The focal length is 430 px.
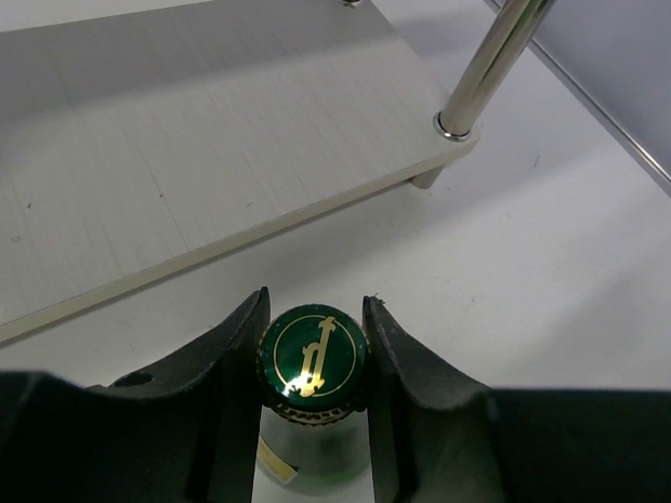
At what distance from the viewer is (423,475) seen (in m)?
0.06

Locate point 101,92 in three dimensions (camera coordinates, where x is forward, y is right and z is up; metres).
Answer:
(0.266, -0.148, 0.101)

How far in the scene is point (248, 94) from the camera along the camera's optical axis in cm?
29.2

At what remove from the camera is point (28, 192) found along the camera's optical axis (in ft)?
0.74

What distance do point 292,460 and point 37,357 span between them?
0.20 metres

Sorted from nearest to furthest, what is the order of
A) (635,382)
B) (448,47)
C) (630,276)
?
(635,382) → (630,276) → (448,47)

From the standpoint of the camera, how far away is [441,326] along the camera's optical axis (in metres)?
0.31

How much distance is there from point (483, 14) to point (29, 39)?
1.586ft

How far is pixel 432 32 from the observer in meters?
0.48

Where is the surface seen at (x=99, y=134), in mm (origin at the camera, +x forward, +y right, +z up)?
(252, -142, 70)

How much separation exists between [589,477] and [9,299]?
24.5 centimetres

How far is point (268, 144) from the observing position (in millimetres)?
276

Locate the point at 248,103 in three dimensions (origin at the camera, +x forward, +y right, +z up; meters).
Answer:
(0.288, -0.059, 0.101)

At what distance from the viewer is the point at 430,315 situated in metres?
0.32

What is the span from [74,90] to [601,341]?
423 mm

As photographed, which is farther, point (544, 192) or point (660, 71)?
point (660, 71)

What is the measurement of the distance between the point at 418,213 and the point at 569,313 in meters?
0.15

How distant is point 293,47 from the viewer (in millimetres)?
324

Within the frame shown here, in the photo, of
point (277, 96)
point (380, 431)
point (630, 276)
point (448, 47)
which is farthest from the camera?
point (448, 47)

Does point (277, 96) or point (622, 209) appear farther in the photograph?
point (622, 209)

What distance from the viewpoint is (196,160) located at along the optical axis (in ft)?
0.85

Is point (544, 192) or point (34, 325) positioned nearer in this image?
point (34, 325)

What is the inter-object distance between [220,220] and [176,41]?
0.15 metres
